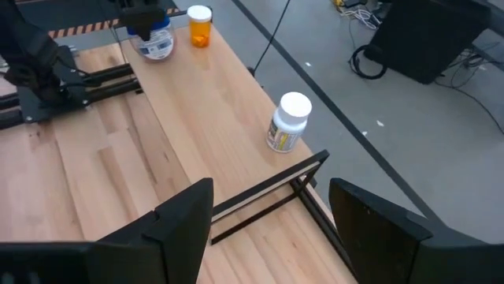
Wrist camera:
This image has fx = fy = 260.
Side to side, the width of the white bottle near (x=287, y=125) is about 4.7 cm.
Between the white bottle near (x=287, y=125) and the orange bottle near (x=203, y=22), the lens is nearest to the white bottle.
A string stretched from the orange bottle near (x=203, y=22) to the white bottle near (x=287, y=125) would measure 27.3 cm.
